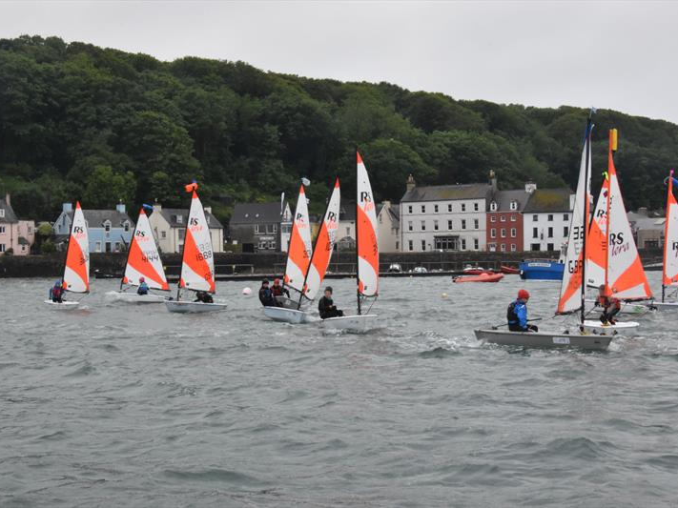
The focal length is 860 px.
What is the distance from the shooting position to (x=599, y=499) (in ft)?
40.3

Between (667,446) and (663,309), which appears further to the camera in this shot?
(663,309)

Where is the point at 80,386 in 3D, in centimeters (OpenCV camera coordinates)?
(-634, 325, 2110)

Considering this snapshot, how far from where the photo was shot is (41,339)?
102 ft

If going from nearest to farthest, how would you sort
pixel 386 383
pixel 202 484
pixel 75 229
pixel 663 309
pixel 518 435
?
pixel 202 484, pixel 518 435, pixel 386 383, pixel 663 309, pixel 75 229

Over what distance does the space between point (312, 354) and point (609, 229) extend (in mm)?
11963

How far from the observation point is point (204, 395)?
19.9 m

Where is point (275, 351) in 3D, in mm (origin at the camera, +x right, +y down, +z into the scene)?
(-2009, 3058, 27114)

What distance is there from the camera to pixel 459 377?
70.9ft

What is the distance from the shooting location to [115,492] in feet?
41.6

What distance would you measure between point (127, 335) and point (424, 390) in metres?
16.1

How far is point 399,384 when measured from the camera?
20883 millimetres

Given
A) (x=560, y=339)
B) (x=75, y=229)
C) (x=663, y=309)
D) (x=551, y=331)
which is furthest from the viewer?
(x=75, y=229)

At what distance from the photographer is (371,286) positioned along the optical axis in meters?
31.4

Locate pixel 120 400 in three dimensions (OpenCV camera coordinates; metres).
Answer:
(-4.88, 3.28, 19.21)

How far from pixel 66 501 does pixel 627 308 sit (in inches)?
1161

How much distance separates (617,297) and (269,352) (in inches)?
517

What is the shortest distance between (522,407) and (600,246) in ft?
44.4

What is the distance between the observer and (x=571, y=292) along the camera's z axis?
27.7m

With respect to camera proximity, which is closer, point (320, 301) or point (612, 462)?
point (612, 462)

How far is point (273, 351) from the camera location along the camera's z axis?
2713 centimetres

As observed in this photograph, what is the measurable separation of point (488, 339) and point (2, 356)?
1500cm
